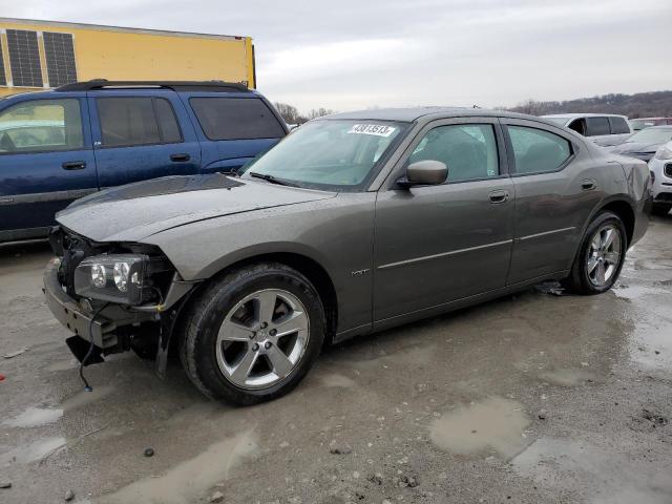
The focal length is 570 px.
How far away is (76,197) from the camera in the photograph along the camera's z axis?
5848mm

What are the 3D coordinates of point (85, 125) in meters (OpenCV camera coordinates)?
(-2.64, -1.33, 5.96)

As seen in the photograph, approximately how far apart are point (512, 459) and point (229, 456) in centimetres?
129

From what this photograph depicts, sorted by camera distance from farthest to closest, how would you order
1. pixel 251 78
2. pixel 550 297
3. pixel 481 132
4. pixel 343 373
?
1. pixel 251 78
2. pixel 550 297
3. pixel 481 132
4. pixel 343 373

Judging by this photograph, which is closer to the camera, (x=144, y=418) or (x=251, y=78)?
(x=144, y=418)

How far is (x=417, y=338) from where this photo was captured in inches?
156

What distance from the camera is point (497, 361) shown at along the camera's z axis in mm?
3600

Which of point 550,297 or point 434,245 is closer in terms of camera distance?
point 434,245

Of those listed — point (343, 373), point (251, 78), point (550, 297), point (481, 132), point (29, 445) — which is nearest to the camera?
point (29, 445)

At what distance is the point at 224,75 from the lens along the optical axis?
10938mm

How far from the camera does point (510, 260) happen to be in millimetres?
4105

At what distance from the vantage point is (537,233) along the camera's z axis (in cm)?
421

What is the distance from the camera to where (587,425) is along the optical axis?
286 centimetres

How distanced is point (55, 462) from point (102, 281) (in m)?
0.84

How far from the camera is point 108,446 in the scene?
268 cm

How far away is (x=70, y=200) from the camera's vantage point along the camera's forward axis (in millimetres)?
5816

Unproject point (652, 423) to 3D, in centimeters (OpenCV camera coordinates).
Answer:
(161, 87, 288)

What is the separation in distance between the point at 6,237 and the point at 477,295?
15.3ft

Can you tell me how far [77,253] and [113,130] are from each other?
356cm

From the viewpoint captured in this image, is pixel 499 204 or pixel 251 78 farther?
pixel 251 78

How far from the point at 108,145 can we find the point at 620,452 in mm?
5480

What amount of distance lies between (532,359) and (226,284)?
2050 mm

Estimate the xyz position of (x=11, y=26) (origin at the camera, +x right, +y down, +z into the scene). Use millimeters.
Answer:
(-5373, -3723, 9359)
